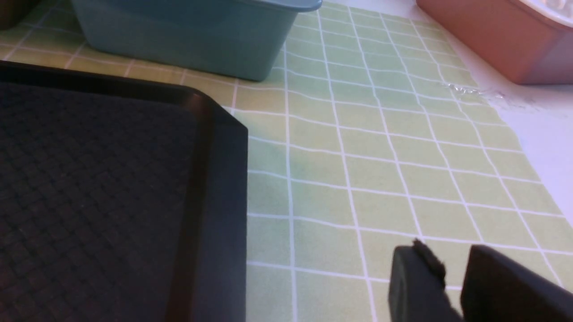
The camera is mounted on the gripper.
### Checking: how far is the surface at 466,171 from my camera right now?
~320 mm

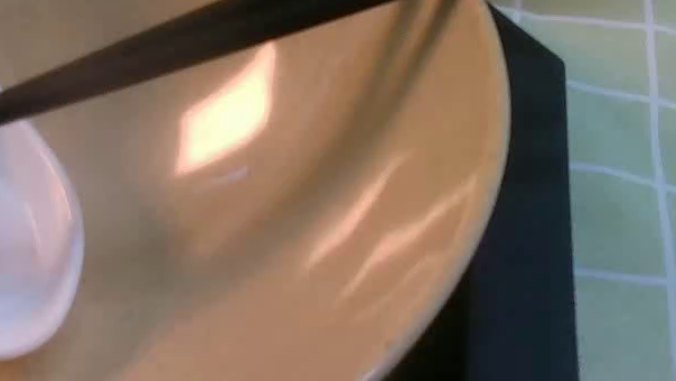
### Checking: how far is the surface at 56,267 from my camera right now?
~228 mm

